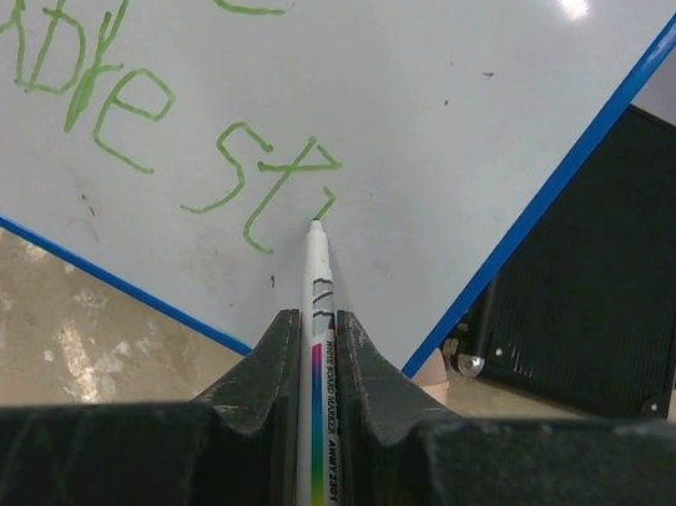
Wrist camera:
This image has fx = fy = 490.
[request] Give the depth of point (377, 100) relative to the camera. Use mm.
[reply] 161 millimetres
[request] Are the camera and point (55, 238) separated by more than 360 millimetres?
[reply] no
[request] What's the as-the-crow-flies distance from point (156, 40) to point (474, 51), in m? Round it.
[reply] 0.10 metres
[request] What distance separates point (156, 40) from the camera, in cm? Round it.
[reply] 16 centimetres
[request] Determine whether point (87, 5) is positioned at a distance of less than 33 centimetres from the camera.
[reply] yes
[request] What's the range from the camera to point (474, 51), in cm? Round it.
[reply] 15 centimetres
